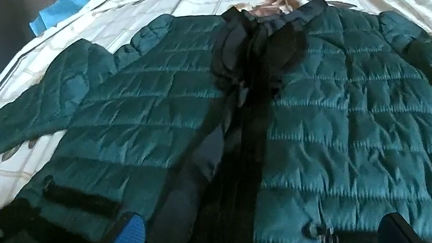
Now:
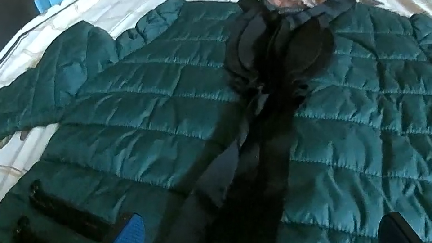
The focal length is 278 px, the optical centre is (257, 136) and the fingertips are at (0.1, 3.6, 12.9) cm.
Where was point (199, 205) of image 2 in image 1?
[191, 179]
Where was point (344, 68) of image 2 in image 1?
[316, 64]
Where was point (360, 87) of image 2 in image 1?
[330, 77]
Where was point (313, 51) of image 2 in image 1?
[288, 51]
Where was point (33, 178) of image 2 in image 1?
[46, 174]
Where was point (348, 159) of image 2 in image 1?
[317, 135]
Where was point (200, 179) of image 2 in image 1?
[191, 158]
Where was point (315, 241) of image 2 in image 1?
[289, 199]
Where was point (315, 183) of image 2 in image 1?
[288, 154]
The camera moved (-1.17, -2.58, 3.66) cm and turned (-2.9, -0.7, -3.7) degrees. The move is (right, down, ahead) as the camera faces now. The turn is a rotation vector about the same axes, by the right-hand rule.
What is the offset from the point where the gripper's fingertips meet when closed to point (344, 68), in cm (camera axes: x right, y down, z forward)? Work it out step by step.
In image 1: (316, 64)
Lens distortion: too large to triangulate
Depth ≈ 26.7 cm
Right of the camera ≈ 8.8 cm
Down from the camera ≈ -6.8 cm
Offset = (right, down, depth) - fingertips = (8.8, -6.8, 26.7) - (0.1, 3.6, 12.9) = (8.7, -10.4, 13.8) cm
Between the fingers? no
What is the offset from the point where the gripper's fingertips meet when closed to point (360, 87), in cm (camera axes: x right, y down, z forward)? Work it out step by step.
In image 1: (330, 77)
Lens distortion: too large to triangulate
Depth ≈ 24.9 cm
Right of the camera ≈ 9.8 cm
Down from the camera ≈ -4.6 cm
Offset = (right, down, depth) - fingertips = (9.8, -4.6, 24.9) - (0.1, 3.6, 12.9) = (9.7, -8.2, 12.0) cm
Between the fingers? no
